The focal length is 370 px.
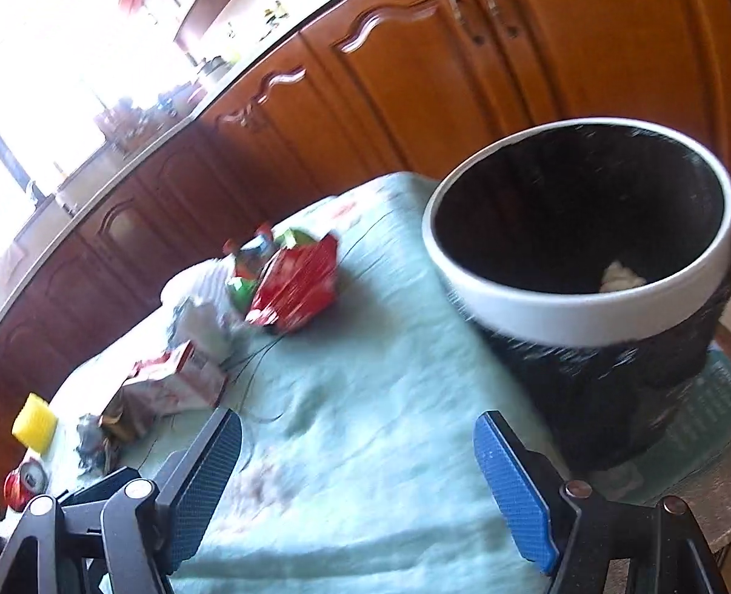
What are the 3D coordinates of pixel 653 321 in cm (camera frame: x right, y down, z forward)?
(12.2, 0.9, 12.3)

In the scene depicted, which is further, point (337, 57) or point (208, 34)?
point (208, 34)

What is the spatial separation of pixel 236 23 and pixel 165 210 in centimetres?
108.9

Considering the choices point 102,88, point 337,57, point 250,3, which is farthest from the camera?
point 102,88

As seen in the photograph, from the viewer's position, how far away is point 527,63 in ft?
1.731

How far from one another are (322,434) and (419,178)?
0.317m

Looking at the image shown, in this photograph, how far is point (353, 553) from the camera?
5.05 inches

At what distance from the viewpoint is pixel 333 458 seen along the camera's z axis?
0.173 metres

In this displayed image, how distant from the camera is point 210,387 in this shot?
0.262 meters

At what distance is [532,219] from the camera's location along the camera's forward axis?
0.940 feet

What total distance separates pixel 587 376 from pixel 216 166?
1.670m

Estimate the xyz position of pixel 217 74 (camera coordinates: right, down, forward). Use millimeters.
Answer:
(-674, -1044, 1411)

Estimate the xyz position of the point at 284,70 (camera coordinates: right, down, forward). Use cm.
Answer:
(-21.9, -63.6, 88.5)

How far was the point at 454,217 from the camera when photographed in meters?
0.255

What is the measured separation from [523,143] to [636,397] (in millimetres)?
209

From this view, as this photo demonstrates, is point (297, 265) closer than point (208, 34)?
Yes

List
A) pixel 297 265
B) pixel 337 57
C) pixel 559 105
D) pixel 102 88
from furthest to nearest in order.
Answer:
1. pixel 102 88
2. pixel 337 57
3. pixel 559 105
4. pixel 297 265

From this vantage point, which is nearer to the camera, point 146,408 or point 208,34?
point 146,408

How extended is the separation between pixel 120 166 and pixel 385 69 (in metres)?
1.557

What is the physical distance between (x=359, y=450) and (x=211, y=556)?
106 millimetres

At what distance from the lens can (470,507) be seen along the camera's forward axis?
0.400ft

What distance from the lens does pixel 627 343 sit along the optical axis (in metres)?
0.133

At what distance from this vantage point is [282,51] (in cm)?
82.9
